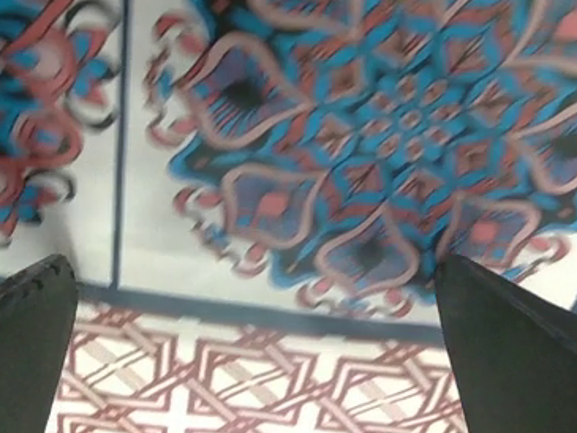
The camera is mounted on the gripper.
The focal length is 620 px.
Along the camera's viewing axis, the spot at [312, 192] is 14 cm out.
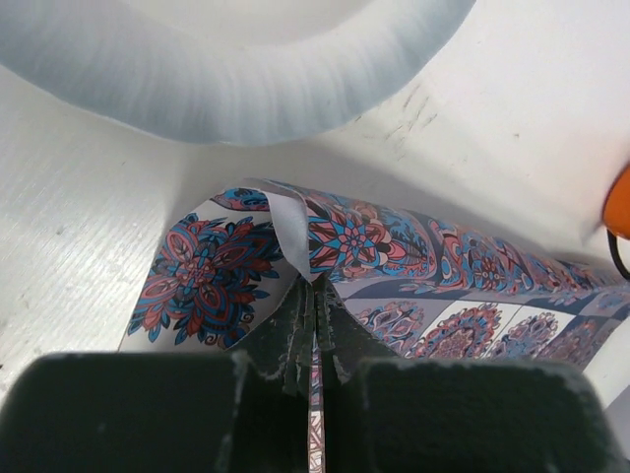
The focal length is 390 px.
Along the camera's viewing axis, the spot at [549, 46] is 23 cm out.
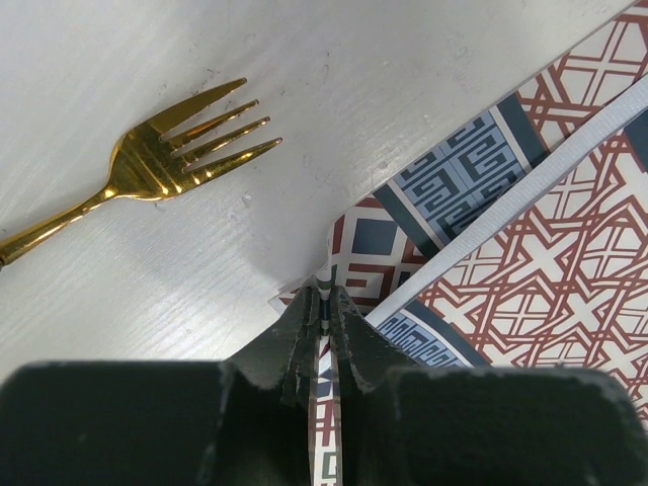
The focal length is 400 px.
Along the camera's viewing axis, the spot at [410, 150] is 12 cm out.
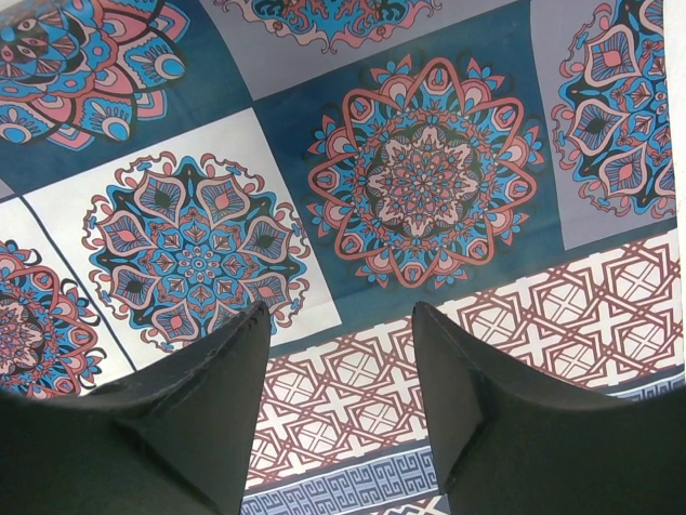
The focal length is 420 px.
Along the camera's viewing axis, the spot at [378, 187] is 19 cm out.
